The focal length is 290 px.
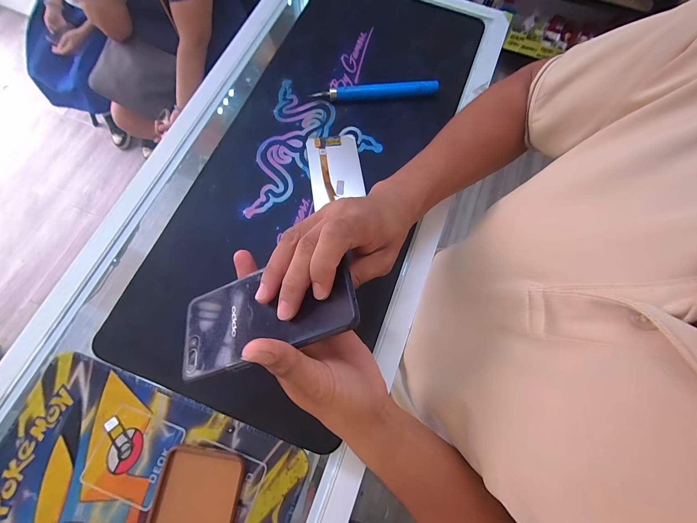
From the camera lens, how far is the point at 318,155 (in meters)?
0.41

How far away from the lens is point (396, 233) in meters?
0.25

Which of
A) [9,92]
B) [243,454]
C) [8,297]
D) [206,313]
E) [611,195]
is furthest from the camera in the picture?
[9,92]

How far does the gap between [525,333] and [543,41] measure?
86.54 inches

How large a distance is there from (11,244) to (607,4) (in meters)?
3.21

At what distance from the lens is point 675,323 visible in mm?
132

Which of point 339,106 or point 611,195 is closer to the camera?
point 611,195

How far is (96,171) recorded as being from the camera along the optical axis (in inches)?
59.08

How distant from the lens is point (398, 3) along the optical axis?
0.53 metres

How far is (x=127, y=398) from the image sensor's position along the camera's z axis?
31.0 centimetres

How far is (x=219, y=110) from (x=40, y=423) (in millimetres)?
451

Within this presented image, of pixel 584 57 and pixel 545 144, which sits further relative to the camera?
pixel 545 144

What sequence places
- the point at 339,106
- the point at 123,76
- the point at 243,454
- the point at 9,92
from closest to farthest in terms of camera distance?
the point at 243,454, the point at 339,106, the point at 123,76, the point at 9,92

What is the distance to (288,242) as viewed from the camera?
0.742ft

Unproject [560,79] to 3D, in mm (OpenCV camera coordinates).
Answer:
(200, -171, 277)

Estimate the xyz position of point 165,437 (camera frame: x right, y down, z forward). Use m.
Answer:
(-0.188, 0.181, 0.301)

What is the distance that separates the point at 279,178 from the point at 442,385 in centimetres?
31.4

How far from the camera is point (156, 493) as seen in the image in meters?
0.29

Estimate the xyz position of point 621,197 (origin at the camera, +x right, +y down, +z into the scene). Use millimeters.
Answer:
(160, -38, 172)

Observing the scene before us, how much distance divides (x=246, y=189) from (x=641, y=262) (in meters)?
0.39

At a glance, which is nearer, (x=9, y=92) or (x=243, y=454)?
(x=243, y=454)

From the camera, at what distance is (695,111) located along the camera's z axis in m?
0.16

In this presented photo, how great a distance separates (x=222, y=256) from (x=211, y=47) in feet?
3.13
